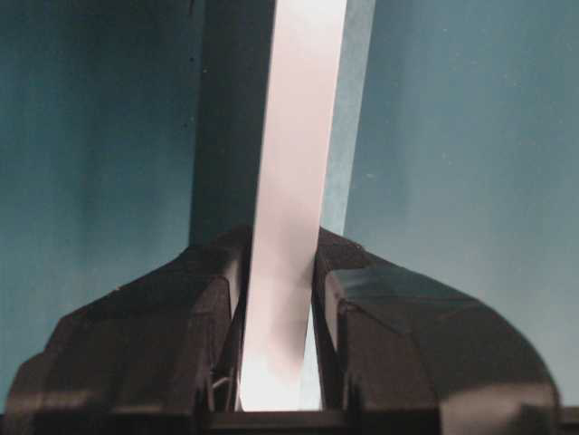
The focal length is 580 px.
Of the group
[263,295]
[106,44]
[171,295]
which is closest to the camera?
[171,295]

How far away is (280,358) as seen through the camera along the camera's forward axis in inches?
5.10

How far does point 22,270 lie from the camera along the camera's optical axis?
0.166 m

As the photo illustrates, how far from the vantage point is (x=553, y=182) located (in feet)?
0.543

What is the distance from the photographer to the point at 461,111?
6.28 inches

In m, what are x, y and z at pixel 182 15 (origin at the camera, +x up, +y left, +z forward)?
(0.052, 0.026, 0.152)

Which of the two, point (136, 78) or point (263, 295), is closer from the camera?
point (263, 295)

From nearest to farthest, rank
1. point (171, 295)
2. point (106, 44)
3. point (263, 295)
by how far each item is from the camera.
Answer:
point (171, 295) < point (263, 295) < point (106, 44)

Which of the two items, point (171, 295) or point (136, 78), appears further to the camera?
point (136, 78)

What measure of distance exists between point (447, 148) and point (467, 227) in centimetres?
2.5

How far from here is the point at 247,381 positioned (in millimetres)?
130

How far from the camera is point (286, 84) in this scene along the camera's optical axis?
11.5cm

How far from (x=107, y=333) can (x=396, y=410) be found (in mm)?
35

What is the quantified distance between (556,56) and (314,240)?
9.0 centimetres

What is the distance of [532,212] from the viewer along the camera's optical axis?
16.7cm

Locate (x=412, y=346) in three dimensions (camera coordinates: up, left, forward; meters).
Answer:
(-0.015, -0.015, 0.066)

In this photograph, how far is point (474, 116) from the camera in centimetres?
16.0

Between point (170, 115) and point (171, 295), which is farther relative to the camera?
point (170, 115)

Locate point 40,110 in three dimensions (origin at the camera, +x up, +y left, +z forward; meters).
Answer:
(0.028, 0.065, 0.156)

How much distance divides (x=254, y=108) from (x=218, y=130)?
0.012m

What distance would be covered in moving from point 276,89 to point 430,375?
0.071 metres

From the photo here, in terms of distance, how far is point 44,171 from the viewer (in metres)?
0.160

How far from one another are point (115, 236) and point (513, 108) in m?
0.118
